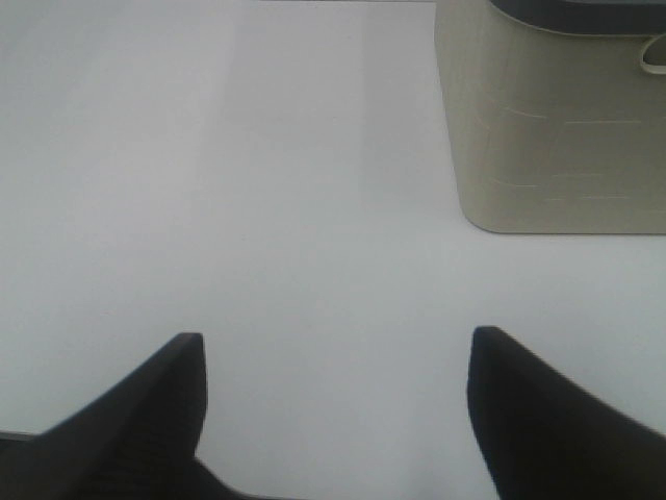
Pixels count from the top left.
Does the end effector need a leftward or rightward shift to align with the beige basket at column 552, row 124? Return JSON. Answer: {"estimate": "right"}
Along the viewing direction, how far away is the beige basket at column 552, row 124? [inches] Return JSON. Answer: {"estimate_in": 13.0}
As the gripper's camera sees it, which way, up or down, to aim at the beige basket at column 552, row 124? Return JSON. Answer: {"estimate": "up"}
